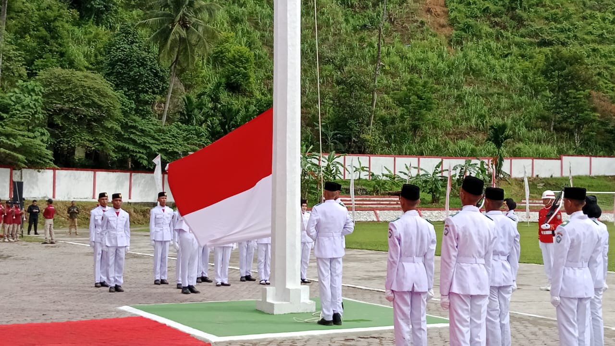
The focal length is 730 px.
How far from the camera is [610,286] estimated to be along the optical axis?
1433cm

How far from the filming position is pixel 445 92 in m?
67.8

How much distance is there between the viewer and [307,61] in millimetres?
69000

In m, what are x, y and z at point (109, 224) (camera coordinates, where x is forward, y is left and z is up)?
(14.22, 3.85, -1.00)

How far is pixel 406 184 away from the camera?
7.48 metres

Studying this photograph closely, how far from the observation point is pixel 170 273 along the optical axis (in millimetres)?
17297

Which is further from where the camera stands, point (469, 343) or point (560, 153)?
point (560, 153)

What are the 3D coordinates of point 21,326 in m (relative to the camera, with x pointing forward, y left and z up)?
(9.33, 3.65, -1.96)

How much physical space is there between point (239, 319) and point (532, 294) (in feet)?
19.5

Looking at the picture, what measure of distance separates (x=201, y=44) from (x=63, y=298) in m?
34.6

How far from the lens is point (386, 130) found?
5972cm

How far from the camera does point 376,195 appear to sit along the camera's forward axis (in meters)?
45.8

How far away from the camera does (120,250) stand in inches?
557

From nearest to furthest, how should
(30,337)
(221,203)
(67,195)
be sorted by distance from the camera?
1. (30,337)
2. (221,203)
3. (67,195)

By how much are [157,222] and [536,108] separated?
57.1 meters

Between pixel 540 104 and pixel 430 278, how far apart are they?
208 feet

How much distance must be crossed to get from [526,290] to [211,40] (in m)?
36.0

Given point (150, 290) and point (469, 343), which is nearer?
point (469, 343)

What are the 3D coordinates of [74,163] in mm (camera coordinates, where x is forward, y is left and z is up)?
(41531, 13256, 560)

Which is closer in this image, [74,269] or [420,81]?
[74,269]

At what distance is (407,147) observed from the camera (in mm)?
56750

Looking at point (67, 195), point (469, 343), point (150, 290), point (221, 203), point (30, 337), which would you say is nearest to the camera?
point (469, 343)

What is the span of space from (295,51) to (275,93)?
0.72 metres
